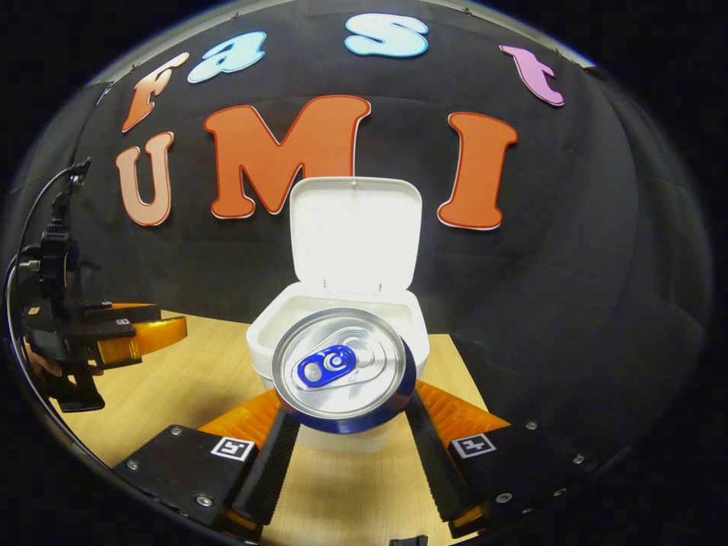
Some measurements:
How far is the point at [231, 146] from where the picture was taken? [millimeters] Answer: 368 mm
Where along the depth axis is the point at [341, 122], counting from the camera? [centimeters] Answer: 36.1 cm
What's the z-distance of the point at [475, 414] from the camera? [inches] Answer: 3.4 in
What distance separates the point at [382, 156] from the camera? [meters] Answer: 0.405 m
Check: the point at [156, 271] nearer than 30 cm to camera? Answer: nope
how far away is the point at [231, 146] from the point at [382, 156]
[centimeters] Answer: 30.1 cm
